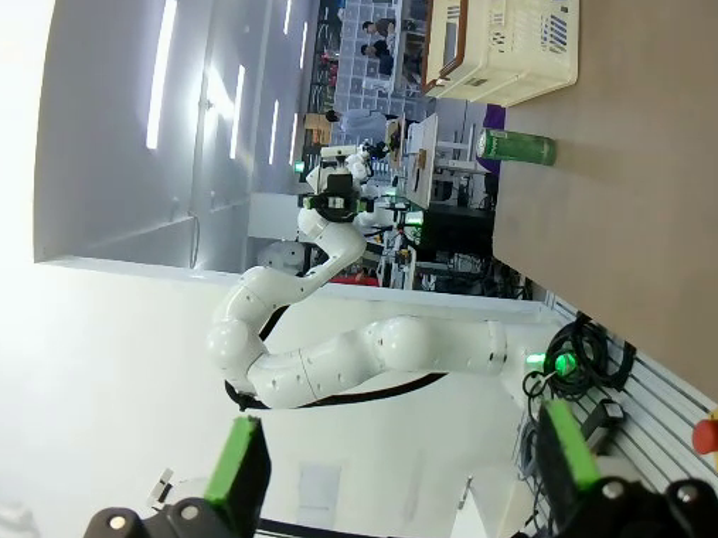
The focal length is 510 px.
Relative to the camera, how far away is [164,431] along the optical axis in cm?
207.3

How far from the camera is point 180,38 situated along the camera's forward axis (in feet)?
10.663

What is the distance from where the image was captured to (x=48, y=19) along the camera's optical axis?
1.736 meters

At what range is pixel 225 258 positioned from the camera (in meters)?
5.294

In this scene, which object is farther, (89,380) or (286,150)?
(286,150)

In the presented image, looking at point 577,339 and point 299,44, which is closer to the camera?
point 577,339

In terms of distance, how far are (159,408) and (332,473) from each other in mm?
804

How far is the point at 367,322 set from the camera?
77.44 inches

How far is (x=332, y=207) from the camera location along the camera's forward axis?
1076 mm

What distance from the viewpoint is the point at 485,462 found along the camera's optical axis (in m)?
2.088

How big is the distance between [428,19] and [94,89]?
197.5 cm

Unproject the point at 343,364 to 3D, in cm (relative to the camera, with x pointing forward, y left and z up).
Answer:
(93.8, 2.9, -17.8)

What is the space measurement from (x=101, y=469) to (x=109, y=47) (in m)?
2.176

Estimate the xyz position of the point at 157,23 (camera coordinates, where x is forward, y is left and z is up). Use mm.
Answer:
(2833, 1296, 1570)

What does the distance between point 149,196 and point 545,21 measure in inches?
118.73

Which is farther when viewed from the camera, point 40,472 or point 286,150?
point 286,150

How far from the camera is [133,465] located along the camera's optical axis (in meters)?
2.117
